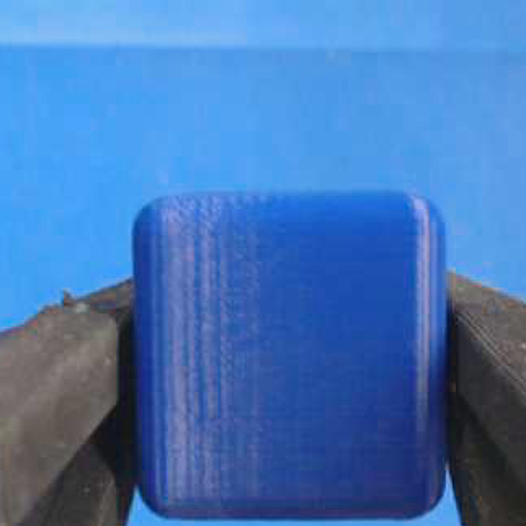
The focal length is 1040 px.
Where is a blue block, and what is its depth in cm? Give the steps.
Location: (289, 309)
Edges: (289, 193), (289, 517)
Span in pixels = 517 − 193 = 324 px
Actual span ≈ 3.9 cm
Depth = focal length × actual span / span in pixels = 1040 × 3.9 / 324 = 12.5 cm
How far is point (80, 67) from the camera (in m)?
0.352
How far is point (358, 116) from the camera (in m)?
0.355
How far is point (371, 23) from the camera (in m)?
0.355
